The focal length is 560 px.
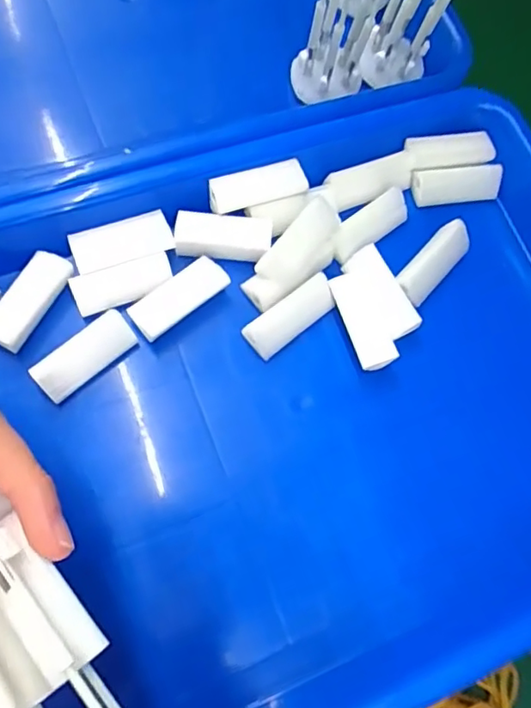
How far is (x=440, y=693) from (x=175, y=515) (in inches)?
4.86

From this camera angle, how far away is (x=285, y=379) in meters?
0.26

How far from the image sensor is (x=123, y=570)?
0.762ft

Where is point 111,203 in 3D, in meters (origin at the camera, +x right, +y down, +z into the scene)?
(-0.070, -0.069, 0.257)

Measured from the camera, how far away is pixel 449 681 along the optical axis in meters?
0.21

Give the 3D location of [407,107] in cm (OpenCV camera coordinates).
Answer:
(7.4, -12.8, 29.2)

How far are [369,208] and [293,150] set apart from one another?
0.05m

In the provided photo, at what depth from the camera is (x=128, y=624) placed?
0.744ft

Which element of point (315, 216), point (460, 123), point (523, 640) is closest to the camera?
point (523, 640)

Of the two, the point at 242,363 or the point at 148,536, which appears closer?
the point at 148,536

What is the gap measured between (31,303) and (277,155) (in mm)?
134

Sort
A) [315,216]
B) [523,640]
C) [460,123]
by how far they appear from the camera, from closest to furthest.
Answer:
1. [523,640]
2. [315,216]
3. [460,123]

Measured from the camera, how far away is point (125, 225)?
10.31 inches

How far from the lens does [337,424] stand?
259 millimetres

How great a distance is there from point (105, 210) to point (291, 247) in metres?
0.09

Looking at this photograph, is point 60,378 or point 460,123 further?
point 460,123

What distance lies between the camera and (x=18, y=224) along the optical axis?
0.25 metres

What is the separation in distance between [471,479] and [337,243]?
0.13 metres

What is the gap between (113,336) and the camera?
25.2 centimetres

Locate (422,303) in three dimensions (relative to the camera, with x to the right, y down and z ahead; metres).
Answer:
(0.078, -0.025, 0.280)

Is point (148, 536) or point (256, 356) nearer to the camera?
point (148, 536)

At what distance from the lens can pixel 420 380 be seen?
272 millimetres

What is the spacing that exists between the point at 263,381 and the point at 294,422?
0.077 feet
